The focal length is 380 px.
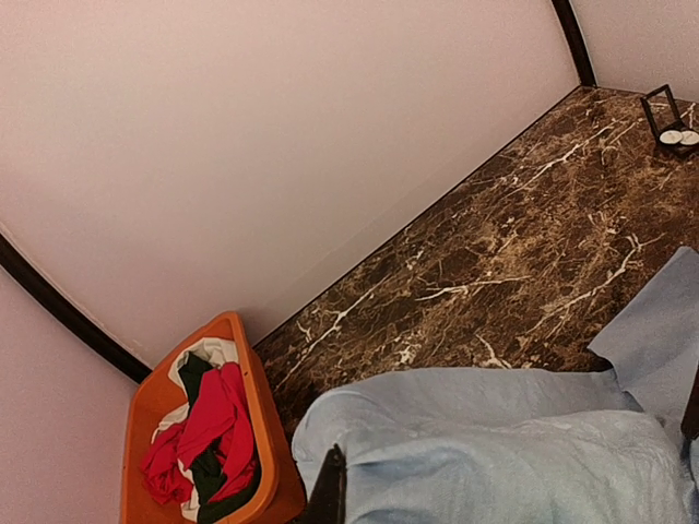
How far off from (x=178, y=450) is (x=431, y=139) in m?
0.678

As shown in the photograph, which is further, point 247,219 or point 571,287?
point 247,219

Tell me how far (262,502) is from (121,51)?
62.4 cm

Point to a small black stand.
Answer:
(670, 115)

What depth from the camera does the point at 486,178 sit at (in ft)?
2.122

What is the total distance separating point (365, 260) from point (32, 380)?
62.3 centimetres

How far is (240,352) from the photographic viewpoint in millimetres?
499

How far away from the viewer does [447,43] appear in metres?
0.597

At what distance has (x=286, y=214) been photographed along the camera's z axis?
0.638 meters

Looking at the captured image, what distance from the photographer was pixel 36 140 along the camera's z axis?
0.443m

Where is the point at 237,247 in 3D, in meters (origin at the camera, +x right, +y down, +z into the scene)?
(-0.178, -0.028, 0.633)

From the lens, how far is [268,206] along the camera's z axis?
621 millimetres

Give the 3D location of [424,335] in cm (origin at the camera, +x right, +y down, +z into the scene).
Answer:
(11.1, 9.5, 48.0)

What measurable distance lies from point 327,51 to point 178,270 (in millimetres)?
448

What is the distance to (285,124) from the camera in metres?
0.576

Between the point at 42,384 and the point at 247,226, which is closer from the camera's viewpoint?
the point at 42,384

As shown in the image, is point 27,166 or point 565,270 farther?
point 27,166

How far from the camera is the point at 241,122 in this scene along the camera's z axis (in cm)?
55.3
